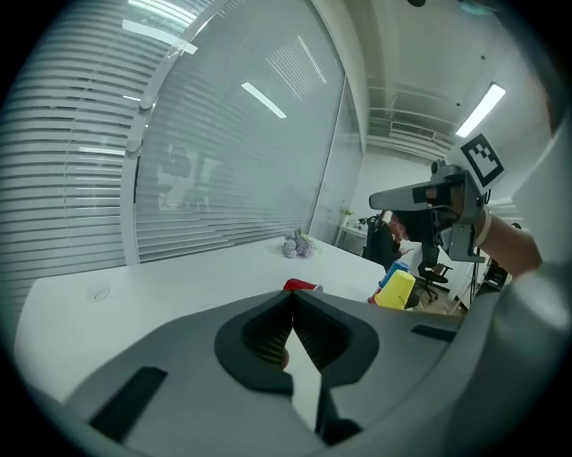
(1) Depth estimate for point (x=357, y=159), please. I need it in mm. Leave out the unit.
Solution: 2279
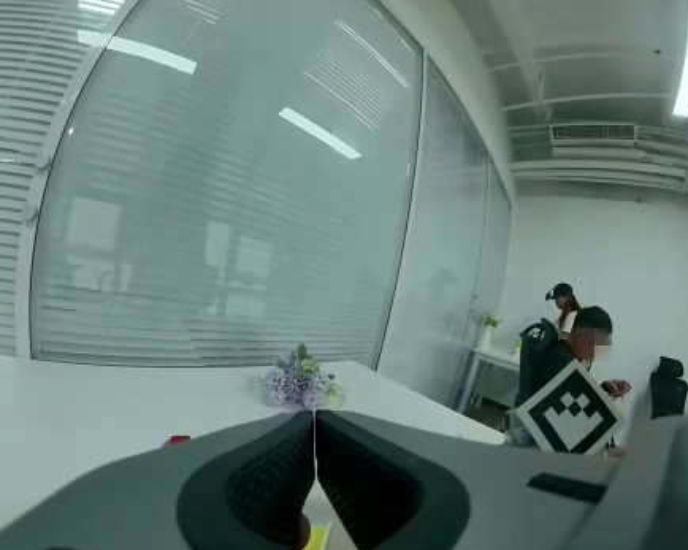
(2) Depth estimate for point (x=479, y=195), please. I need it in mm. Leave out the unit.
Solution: 1696
